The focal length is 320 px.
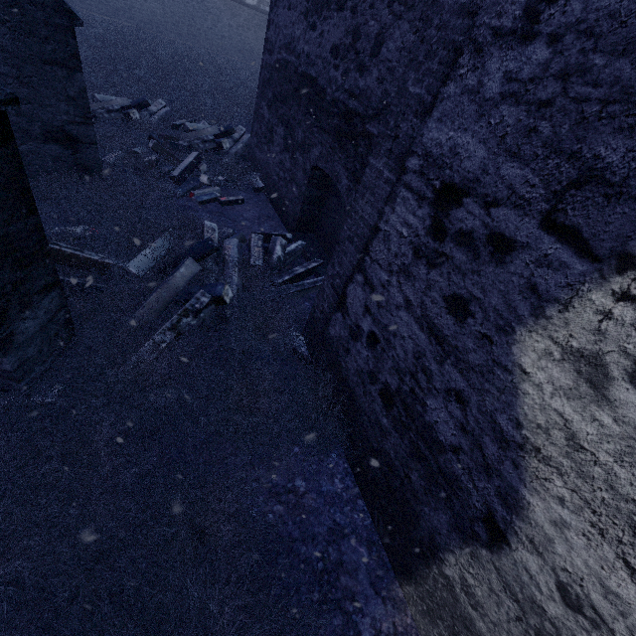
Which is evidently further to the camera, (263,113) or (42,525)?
(263,113)

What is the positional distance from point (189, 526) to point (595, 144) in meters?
3.14

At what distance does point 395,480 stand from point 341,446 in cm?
67

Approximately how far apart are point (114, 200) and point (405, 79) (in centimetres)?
402

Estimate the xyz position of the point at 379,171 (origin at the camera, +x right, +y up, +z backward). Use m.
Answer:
(0.49, 1.17, -2.54)

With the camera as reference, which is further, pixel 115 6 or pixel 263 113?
pixel 115 6

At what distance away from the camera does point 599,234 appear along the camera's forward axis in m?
1.31

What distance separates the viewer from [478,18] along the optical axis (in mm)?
1741

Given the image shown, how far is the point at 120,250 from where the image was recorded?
3.88 metres

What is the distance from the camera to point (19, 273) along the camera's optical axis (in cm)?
212

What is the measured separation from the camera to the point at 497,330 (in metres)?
1.72

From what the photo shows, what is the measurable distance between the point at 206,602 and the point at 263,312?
8.30 feet

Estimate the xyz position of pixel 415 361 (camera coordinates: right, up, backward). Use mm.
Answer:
(697, -308, -2264)

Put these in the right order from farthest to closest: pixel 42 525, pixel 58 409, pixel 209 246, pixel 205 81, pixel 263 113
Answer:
pixel 205 81, pixel 263 113, pixel 209 246, pixel 58 409, pixel 42 525

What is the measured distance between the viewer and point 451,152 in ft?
6.33

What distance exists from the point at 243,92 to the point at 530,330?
13785mm

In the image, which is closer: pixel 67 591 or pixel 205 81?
pixel 67 591

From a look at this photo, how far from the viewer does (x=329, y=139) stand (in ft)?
15.0

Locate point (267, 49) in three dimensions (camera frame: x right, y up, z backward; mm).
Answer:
(-1007, 5395, -6383)

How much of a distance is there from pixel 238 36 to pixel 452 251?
87.4ft

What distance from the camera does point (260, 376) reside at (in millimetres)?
3352

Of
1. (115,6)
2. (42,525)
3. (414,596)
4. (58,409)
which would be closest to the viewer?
(42,525)

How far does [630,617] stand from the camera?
1.27 m
